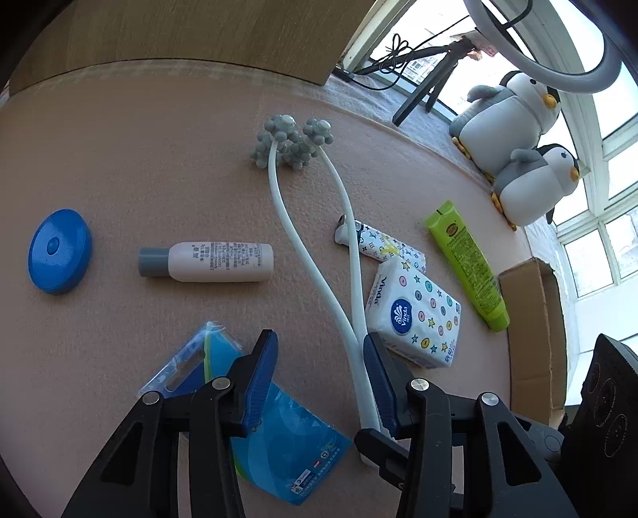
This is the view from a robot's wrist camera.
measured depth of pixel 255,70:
20.9 cm
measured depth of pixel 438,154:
31.0 cm
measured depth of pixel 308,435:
11.4 cm
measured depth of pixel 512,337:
24.2 cm
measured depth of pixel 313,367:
13.4 cm
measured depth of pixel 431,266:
20.9 cm
